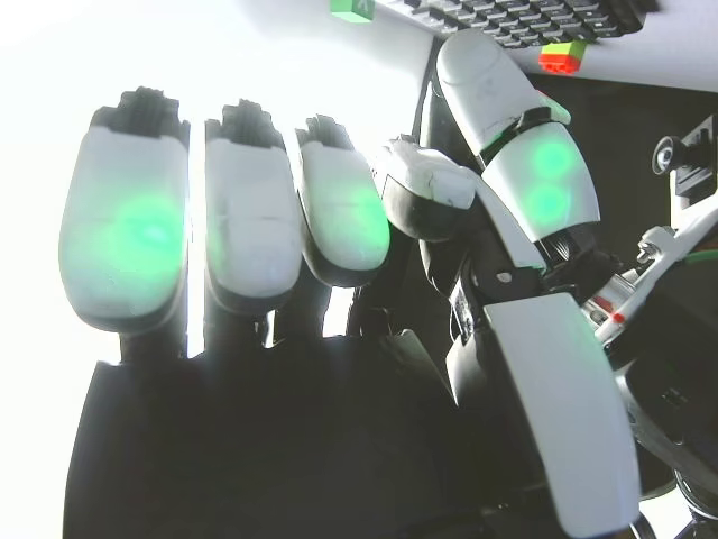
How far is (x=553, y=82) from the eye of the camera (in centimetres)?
56.4

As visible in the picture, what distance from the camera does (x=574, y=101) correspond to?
0.560m

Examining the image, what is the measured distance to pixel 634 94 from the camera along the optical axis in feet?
1.728

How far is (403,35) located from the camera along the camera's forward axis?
1.502 ft

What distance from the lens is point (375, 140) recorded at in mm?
507

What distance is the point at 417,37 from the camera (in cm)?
47.3

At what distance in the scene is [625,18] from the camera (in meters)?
0.245
